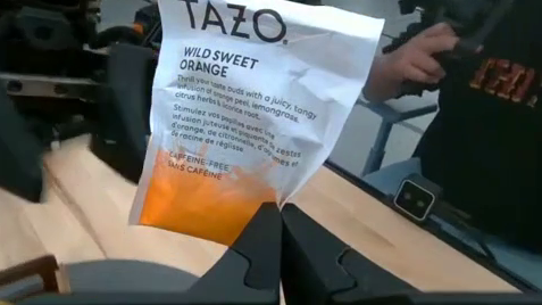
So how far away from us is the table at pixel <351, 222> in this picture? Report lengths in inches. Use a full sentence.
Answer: The table at pixel <351, 222> sits 18.9 inches from the camera.
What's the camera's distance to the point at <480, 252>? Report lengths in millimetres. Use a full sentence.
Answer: The point at <480, 252> lies at roughly 464 millimetres from the camera.
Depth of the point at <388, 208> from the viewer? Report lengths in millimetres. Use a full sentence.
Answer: The camera is separated from the point at <388, 208> by 512 millimetres.
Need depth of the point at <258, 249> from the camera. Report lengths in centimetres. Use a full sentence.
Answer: From where the picture was taken, the point at <258, 249> is about 7.4 centimetres away.
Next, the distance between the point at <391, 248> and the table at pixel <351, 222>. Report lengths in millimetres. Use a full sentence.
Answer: The 3D distance between the point at <391, 248> and the table at pixel <351, 222> comes to 57 millimetres.
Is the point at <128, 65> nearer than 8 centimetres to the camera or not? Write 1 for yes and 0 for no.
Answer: 0
